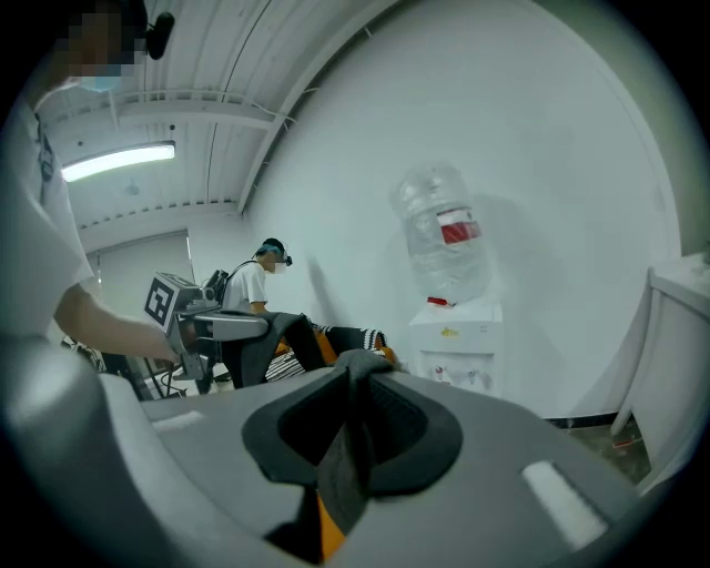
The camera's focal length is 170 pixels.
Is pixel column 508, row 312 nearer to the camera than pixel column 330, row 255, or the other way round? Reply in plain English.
The nearer one is pixel column 508, row 312.
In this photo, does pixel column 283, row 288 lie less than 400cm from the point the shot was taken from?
Yes.
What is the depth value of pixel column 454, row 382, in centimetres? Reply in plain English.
The camera is 49.5cm from pixel column 454, row 382.
